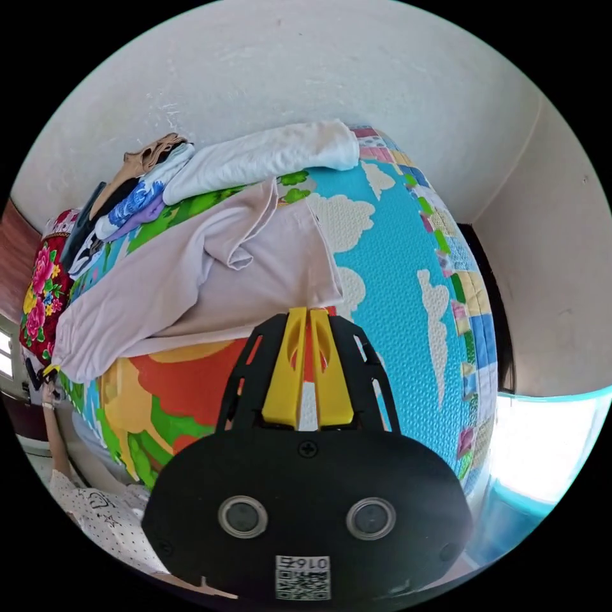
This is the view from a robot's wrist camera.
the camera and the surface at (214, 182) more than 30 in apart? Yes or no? No.
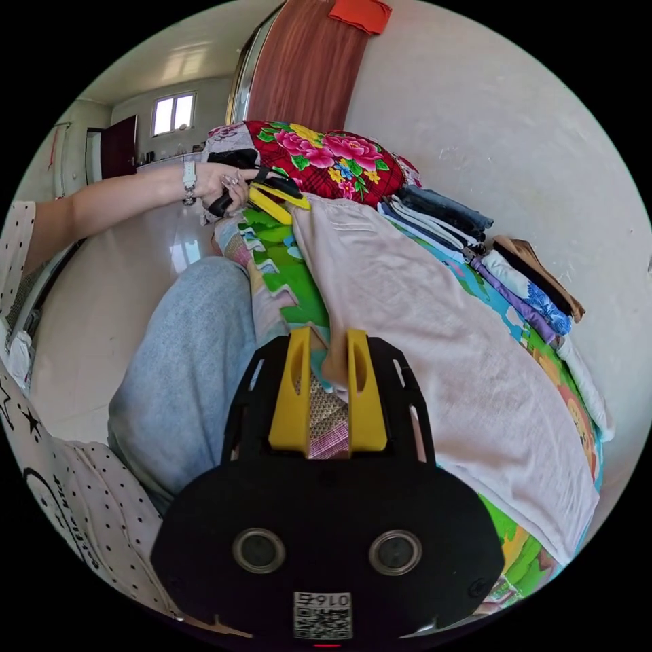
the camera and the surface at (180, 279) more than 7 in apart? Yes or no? Yes.
